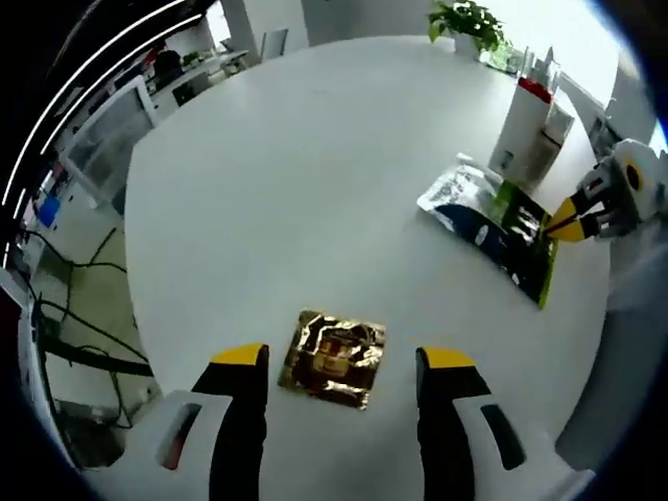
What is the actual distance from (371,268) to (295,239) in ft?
0.22

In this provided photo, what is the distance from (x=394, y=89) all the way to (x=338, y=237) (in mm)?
340

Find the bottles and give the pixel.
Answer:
(530,125)

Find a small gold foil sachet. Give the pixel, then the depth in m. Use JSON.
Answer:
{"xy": [334, 356], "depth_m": 0.138}

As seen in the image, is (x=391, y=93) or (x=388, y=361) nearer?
(x=388, y=361)

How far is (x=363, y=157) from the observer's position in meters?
0.23

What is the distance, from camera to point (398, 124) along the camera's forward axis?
257 mm

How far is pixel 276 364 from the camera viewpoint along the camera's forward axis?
139mm

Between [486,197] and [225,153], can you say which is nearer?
[486,197]

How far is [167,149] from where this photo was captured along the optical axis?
34.0 cm

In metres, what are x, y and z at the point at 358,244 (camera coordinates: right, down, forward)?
(0.016, -0.005, 0.177)

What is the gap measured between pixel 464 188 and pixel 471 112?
220 millimetres

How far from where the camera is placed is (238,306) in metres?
0.16

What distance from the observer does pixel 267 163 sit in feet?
0.80

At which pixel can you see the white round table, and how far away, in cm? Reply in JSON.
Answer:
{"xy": [313, 188], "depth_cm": 21.2}

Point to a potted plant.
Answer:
(464, 21)

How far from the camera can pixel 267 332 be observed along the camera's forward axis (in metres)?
0.15

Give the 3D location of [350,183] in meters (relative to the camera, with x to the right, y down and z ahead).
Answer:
(0.012, -0.066, 0.210)

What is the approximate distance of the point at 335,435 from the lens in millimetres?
111

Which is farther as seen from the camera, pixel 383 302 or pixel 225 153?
pixel 225 153

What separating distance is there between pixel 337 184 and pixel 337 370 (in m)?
0.17
